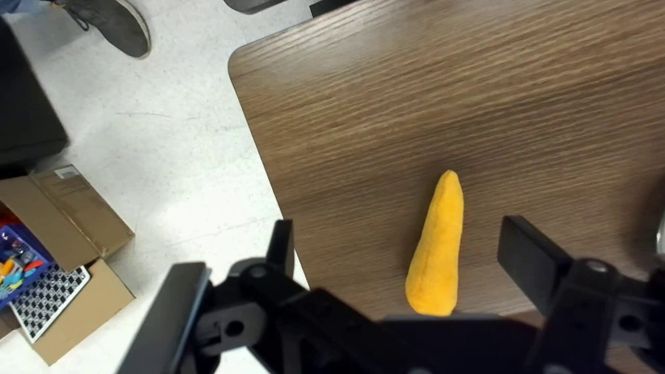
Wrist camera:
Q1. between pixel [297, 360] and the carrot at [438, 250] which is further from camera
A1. carrot at [438, 250]

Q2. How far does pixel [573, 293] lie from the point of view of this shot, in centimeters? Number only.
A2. 9.6

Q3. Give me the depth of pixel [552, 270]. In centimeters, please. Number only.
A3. 12.6

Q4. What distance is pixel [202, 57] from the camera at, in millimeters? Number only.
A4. 972

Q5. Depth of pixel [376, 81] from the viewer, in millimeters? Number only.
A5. 285

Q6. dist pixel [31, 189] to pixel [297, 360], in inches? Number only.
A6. 44.5

